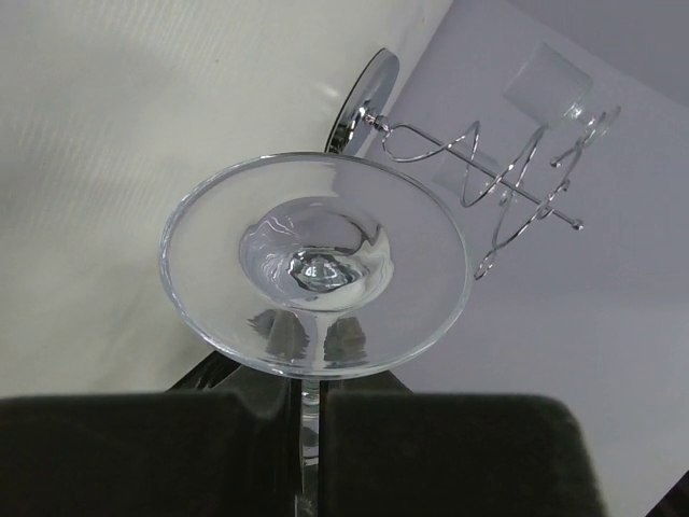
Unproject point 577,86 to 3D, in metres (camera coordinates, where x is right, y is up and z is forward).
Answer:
(0.244, 0.187, 0.441)

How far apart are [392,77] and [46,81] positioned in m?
0.45

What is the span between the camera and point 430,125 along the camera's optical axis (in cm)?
86.0

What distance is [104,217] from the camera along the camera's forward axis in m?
0.17

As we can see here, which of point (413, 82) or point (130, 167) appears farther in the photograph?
point (413, 82)

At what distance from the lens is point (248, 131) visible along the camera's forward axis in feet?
0.82

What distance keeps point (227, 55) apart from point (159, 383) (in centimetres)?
30.3

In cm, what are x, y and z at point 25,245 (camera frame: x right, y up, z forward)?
(-10.4, 0.6, 13.4)

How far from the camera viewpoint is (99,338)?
22.0 cm

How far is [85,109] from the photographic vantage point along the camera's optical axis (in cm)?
12.7

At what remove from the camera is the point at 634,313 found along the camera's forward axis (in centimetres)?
83.8

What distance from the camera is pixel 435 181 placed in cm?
87.1

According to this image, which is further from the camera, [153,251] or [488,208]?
[488,208]

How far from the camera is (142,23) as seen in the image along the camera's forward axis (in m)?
0.13

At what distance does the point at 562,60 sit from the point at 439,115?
0.42 meters

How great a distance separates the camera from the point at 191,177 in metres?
0.21

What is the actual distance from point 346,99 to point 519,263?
1.884 ft

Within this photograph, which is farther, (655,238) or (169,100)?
(655,238)

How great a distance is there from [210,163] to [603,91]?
0.86m

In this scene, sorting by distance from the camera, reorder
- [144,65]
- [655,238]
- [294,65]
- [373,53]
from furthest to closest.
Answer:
[655,238] → [373,53] → [294,65] → [144,65]

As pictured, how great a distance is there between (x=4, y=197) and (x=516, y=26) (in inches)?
36.50

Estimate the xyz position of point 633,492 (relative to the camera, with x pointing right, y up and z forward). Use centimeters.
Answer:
(61.5, -49.2, 89.6)

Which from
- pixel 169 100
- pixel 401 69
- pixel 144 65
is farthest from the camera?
pixel 401 69
